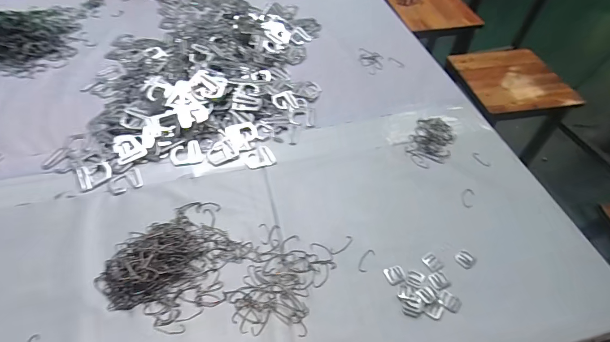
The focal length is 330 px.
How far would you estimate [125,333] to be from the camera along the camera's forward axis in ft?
1.363

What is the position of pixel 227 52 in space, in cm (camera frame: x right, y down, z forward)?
(-17.1, -26.2, 73.0)

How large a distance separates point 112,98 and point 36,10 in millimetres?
483

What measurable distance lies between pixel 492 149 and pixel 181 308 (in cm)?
57.4

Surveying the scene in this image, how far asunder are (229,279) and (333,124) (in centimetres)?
34.5

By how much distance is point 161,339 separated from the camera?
16.30 inches

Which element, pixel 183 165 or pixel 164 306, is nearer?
pixel 164 306

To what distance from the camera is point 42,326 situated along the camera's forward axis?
1.371ft

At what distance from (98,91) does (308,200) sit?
1.712 ft

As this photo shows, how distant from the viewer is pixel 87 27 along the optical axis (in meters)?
0.863

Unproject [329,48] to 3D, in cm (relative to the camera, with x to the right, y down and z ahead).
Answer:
(6.1, -30.5, 81.8)

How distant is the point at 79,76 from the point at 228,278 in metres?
0.603

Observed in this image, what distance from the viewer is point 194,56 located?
0.696 metres

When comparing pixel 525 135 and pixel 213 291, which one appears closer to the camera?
pixel 213 291

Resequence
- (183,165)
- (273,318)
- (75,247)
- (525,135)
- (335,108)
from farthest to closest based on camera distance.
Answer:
(525,135), (335,108), (183,165), (75,247), (273,318)

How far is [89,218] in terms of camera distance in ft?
1.676

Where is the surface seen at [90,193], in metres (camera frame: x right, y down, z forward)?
(-0.353, 0.037, 0.544)

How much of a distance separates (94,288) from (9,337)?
103 millimetres

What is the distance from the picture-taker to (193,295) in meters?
0.446

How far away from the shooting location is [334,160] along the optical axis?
1.955 feet

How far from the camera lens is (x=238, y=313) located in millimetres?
433

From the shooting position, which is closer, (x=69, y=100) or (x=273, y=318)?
(x=273, y=318)

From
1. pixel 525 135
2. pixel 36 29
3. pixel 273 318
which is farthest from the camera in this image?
pixel 525 135
